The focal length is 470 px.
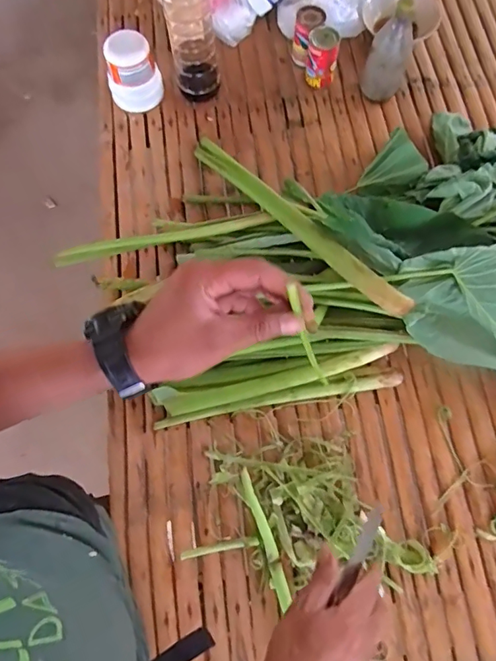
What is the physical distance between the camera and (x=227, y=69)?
865mm

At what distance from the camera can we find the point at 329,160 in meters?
0.850

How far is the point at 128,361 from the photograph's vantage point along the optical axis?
345 mm

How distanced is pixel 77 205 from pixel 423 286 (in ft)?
5.450

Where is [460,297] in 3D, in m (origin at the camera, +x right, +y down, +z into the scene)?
(0.300, -0.047, 0.657)

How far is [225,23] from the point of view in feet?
2.833

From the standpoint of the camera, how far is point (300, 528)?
2.010 ft

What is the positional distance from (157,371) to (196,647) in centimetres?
37.7

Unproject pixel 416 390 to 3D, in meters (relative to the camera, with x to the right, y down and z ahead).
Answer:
(0.244, 0.087, 0.677)

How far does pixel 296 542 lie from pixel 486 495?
0.863ft

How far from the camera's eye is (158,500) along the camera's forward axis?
64.8 cm

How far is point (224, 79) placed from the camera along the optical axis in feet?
2.800

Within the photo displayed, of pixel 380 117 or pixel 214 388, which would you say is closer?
pixel 214 388

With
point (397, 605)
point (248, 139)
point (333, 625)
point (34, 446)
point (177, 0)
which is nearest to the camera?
point (333, 625)

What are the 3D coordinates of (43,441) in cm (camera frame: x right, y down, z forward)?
(-69.9, 38.0, 161.7)

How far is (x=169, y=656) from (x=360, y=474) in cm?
31.3

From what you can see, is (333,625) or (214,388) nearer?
(333,625)

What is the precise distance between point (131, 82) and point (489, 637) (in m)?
0.969

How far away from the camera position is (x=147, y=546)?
0.623m

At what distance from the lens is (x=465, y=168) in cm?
70.0

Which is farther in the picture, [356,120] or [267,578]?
[356,120]

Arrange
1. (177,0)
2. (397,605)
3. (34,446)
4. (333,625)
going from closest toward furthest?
(333,625)
(397,605)
(177,0)
(34,446)

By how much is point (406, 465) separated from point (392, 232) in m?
0.343
